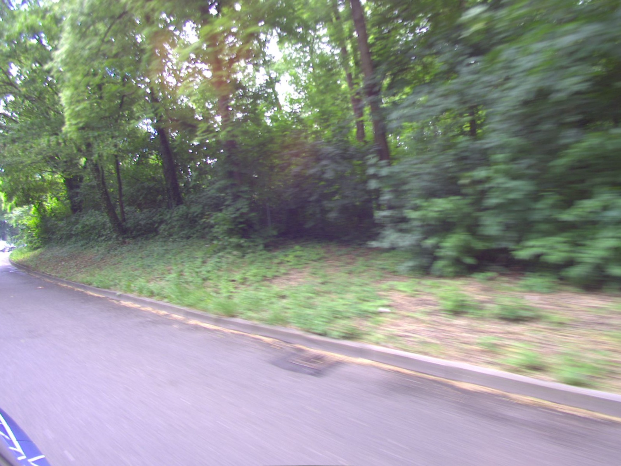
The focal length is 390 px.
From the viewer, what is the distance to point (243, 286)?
785cm

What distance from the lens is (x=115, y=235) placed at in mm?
16871

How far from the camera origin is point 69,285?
11.8 meters

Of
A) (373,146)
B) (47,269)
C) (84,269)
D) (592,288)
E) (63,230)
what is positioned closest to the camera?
(592,288)

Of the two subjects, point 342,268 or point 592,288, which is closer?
point 592,288

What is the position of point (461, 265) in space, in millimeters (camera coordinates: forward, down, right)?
(6564, 543, 2558)

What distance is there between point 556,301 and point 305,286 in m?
4.08

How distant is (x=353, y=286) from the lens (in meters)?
7.22

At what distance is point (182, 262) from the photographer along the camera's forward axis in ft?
36.7

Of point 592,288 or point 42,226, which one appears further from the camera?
point 42,226

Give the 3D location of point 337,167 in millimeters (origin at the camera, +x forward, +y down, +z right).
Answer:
(11514, -1903, 789)

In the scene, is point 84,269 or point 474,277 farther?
point 84,269

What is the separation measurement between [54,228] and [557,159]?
90.6 ft

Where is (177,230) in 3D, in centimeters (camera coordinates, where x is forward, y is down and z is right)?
(1544, -9, -527)

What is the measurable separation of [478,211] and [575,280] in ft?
5.65

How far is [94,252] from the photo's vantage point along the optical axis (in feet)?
56.0

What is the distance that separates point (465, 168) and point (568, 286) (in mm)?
2822

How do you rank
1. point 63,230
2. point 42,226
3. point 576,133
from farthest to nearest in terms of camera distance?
1. point 42,226
2. point 63,230
3. point 576,133

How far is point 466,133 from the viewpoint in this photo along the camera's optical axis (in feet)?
20.7

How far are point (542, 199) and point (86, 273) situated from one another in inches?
539

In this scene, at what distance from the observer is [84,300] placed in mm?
9069

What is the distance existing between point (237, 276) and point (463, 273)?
4922 millimetres

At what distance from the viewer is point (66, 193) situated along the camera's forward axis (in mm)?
23751
